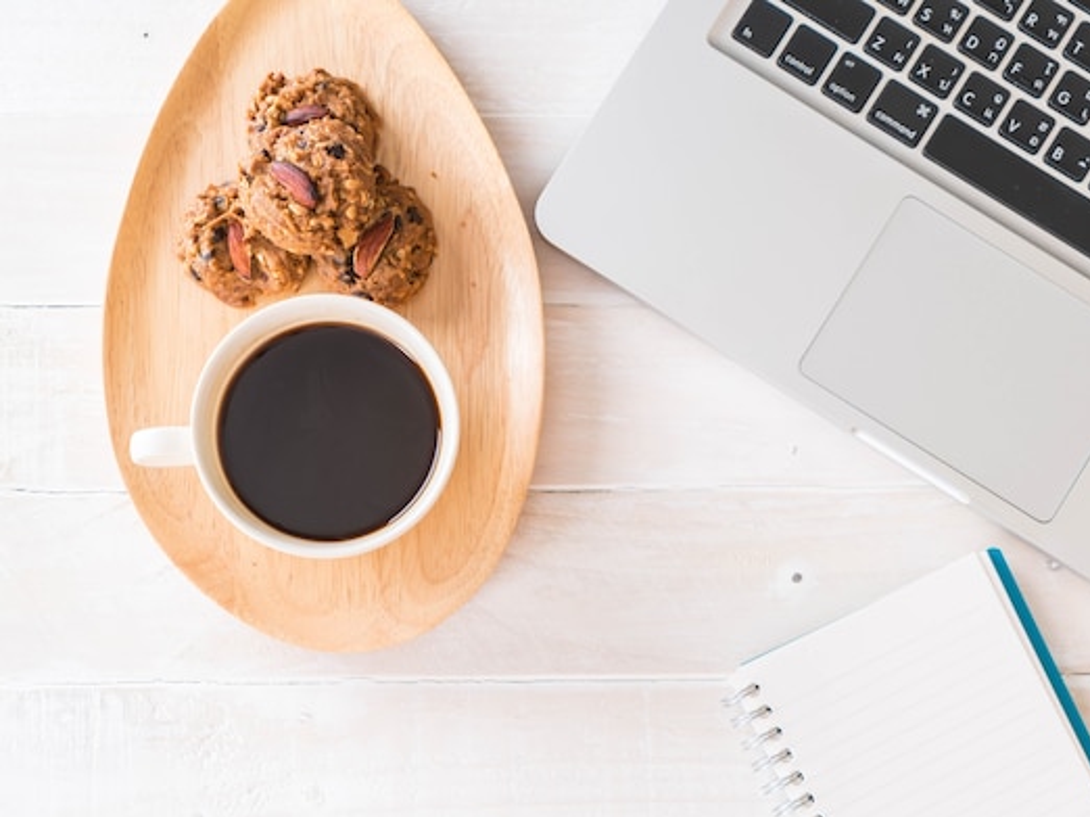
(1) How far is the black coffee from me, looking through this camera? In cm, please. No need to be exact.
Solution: 73 centimetres
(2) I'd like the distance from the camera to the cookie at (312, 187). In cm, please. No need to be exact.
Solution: 71 centimetres
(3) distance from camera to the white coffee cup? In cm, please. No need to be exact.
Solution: 73 centimetres
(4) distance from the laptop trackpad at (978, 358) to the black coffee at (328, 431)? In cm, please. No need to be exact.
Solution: 23 centimetres
